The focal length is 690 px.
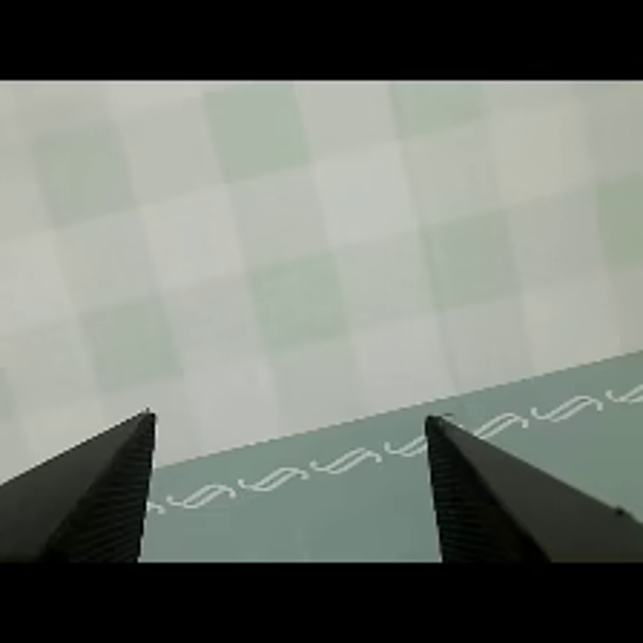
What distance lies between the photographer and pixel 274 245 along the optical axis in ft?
0.996

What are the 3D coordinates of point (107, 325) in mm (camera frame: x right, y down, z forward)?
(-86, -3, 309)

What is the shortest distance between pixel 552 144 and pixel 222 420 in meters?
0.189

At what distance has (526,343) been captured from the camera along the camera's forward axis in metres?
0.310

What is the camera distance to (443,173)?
0.983ft

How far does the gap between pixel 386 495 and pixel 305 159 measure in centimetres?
15.7

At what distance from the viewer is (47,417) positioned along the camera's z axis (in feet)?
1.031

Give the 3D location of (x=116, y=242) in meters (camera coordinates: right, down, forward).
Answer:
(-0.080, -0.040, 0.303)

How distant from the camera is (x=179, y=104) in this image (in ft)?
0.969

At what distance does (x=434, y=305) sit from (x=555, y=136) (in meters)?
0.089

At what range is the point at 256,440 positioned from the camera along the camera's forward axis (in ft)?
1.038

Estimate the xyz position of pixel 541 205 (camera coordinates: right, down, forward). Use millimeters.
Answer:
(106, -56, 302)

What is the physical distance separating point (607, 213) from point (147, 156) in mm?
202

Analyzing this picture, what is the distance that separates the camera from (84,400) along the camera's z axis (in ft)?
1.028

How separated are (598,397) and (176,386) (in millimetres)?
192

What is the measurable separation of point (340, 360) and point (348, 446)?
4.0 cm

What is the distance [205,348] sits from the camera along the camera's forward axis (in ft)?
1.018

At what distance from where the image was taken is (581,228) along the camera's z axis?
303 millimetres
